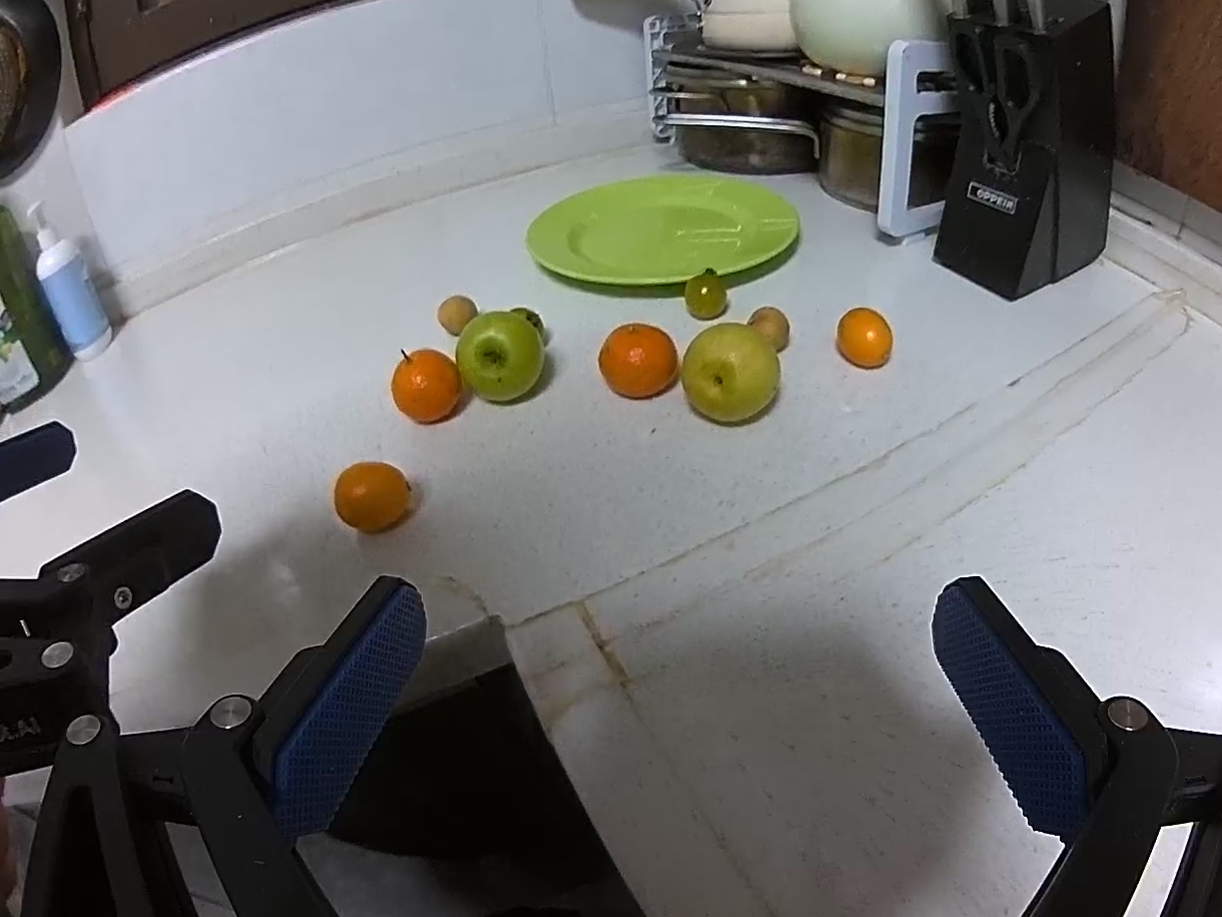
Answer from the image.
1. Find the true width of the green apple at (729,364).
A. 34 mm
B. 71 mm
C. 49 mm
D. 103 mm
C
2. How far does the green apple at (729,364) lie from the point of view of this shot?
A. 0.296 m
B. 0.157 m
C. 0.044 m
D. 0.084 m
A
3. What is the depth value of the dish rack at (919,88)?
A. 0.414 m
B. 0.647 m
A
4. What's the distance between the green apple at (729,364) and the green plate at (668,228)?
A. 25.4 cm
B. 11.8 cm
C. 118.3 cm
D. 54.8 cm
A
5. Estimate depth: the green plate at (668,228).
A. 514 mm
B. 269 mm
A
